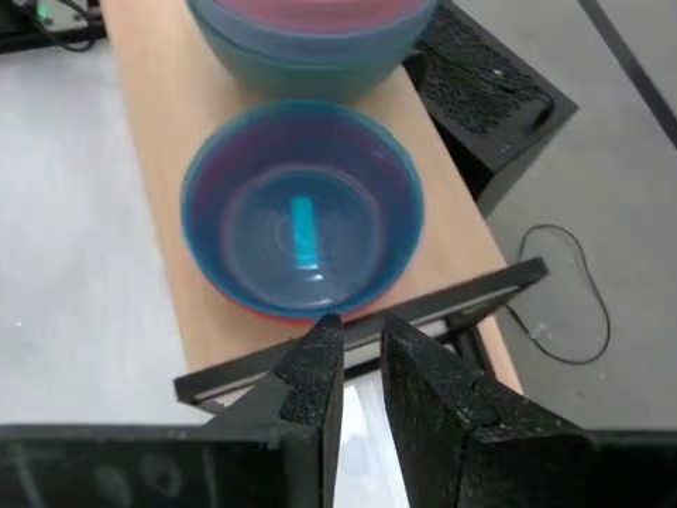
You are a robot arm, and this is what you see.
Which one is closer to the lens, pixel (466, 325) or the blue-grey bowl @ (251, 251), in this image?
I'd say the blue-grey bowl @ (251, 251).
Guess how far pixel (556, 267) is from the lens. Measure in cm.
Maybe 139.4 cm.
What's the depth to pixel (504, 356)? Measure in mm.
Pixel (504, 356) sits about 414 mm away.
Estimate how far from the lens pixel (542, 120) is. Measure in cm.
Approximately 85.6 cm.
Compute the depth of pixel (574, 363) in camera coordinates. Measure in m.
Approximately 1.281 m.
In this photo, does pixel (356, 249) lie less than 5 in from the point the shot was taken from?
Nope
